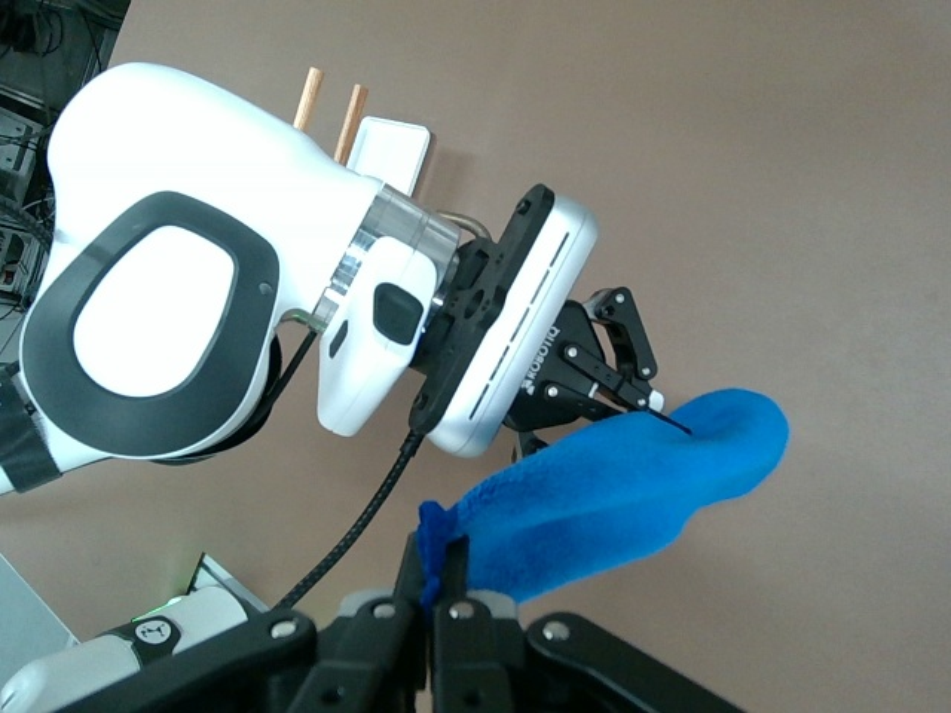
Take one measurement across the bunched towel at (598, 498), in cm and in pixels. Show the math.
True span: about 4.6 cm
Edges: (574, 433), (622, 564)
Span in the image = sqrt((622 - 574)^2 + (564 - 433)^2) = 140 px
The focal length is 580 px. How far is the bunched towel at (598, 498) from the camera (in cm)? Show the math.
Depth = focal length * true span / span in the image = 580 * 4.6 / 140 = 19.1 cm
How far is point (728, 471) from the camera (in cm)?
21.6
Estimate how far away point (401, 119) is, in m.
0.71
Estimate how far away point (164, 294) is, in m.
0.23
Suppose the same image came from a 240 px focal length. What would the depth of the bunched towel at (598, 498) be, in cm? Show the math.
Depth = focal length * true span / span in the image = 240 * 4.6 / 140 = 7.9 cm
